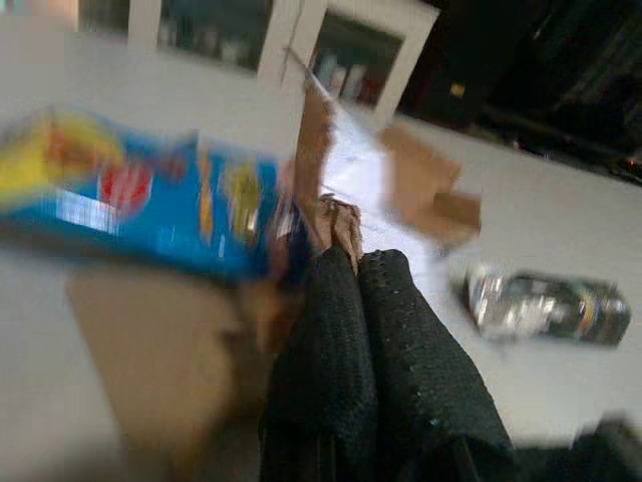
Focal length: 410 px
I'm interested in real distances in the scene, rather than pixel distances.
Q: The spot at (135, 194) to the spot at (184, 360), how far?
A: 7.4 cm
Q: What's the length of the vector from the spot at (86, 210) to the spot at (573, 285)?
A: 28.7 cm
Q: The spot at (573, 285) vs the spot at (86, 210): is the first one nearer the camera?
A: no
Q: Estimate how far from the lens the spot at (245, 165) is.
A: 21.5 cm
Q: Tell me the distance from the camera to the spot at (184, 360).
A: 15.2 cm
Q: From where this photo was taken, how far away is the spot at (135, 194)?
A: 17.5 cm
Q: Please give distance of the spot at (245, 165) from the spot at (47, 186).
A: 8.9 cm
